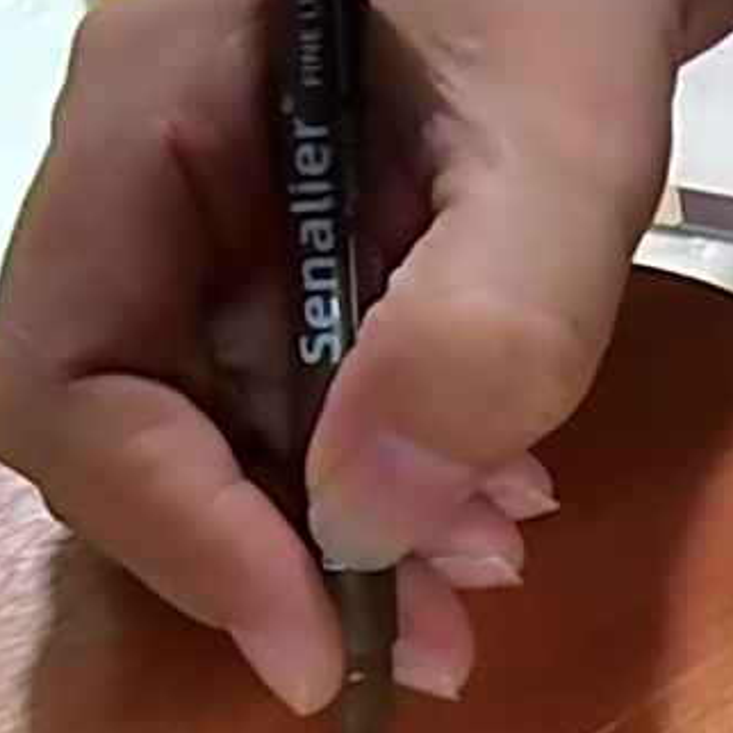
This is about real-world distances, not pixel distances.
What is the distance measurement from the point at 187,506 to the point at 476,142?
47 mm

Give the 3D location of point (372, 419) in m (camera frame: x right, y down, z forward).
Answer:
(0.001, 0.005, 0.125)

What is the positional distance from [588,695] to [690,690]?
0.01m

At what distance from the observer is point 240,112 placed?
0.14m

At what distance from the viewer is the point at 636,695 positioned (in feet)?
0.55

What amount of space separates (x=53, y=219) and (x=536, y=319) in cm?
4.9

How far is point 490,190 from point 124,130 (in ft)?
0.12

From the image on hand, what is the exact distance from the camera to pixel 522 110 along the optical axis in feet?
0.44

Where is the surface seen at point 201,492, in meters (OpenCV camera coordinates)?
(-0.016, 0.012, 0.130)

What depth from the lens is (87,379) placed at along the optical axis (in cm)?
12.7

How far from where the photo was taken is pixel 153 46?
0.14 metres

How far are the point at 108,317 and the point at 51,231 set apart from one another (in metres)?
0.01

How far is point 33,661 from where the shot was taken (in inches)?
6.28

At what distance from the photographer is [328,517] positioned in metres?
0.13

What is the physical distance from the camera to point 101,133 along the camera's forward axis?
13.1cm

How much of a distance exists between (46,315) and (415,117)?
0.146 feet

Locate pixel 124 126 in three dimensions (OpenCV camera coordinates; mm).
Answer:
(-25, -24, 131)

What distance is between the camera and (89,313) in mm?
127
